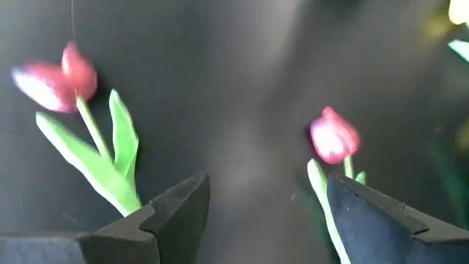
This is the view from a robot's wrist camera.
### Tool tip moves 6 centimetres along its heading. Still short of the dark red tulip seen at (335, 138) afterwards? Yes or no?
yes

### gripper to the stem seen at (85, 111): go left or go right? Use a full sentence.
To reach the stem seen at (85, 111), the hand has to go left.

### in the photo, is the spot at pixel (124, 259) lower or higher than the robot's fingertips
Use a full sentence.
In the photo, the spot at pixel (124, 259) appears lower than the robot's fingertips.

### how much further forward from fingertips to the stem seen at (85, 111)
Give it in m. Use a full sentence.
Ignoring sideways offset, the stem seen at (85, 111) is ahead of the fingertips along the tool axis by 0.102 metres.

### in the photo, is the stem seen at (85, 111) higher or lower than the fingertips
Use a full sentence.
The stem seen at (85, 111) is higher in the photo.

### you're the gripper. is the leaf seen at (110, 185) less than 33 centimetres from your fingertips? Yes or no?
yes

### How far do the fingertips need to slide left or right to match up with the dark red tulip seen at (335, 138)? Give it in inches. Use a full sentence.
To line the gripper up with the dark red tulip seen at (335, 138), it needs to move 2.6 inches right.

